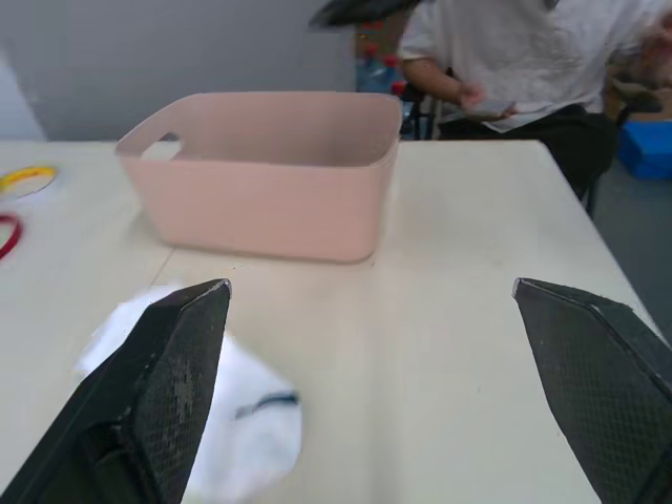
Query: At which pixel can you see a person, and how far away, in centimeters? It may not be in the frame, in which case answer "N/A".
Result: (x=516, y=64), 93.5 cm
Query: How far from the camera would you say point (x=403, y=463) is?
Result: 22.1 cm.
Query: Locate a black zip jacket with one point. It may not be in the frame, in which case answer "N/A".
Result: N/A
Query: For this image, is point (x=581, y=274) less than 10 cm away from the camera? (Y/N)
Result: N.
